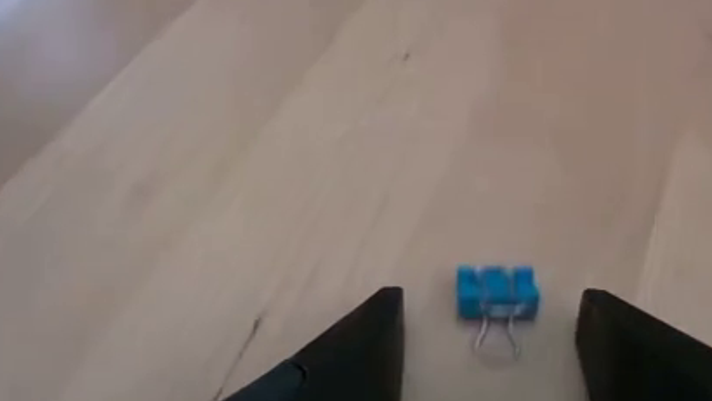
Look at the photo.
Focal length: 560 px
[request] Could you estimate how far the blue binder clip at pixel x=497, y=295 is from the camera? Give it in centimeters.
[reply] 10.5 cm.
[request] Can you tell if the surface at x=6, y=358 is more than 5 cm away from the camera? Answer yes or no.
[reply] Yes.
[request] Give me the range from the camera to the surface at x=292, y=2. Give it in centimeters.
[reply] 17.0 cm.
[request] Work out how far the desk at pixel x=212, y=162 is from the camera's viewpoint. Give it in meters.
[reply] 0.138 m.
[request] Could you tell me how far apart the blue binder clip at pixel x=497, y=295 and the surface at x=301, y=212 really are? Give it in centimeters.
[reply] 4.7 cm.
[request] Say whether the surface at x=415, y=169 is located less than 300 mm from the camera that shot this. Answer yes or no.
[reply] Yes.
